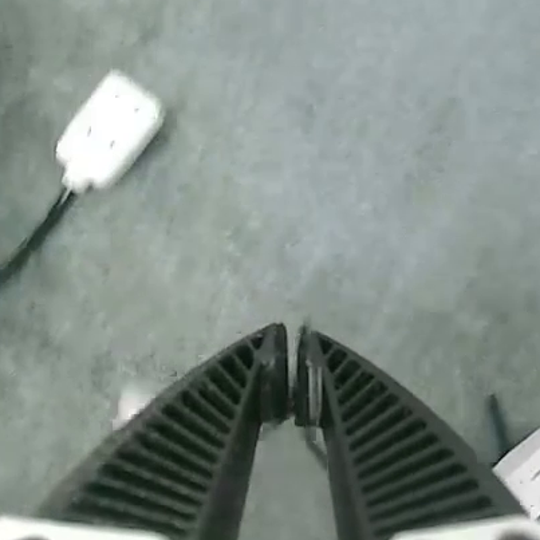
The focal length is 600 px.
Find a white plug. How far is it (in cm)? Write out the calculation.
Position in the image: (114, 126)
Endpoints: (67, 187), (143, 88)
Size in the image = sqrt((143 - 67)^2 + (187 - 88)^2) = 125 px
Physical size ≈ 6.1 cm
Distance from the camera = focal length * physical size / size in the image = 600 * 6.1 / 125 = 29.3 cm
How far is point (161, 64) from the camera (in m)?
0.326
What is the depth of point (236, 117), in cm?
33.2
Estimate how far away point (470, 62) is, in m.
0.381
